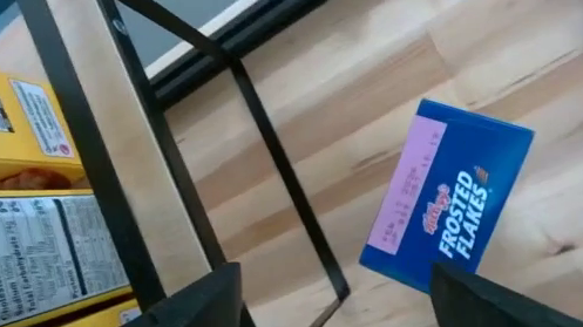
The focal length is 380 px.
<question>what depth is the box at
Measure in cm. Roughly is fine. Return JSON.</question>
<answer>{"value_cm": 15}</answer>
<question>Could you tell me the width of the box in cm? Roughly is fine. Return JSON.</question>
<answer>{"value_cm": 4}</answer>
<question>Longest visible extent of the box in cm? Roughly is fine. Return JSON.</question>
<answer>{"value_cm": 7}</answer>
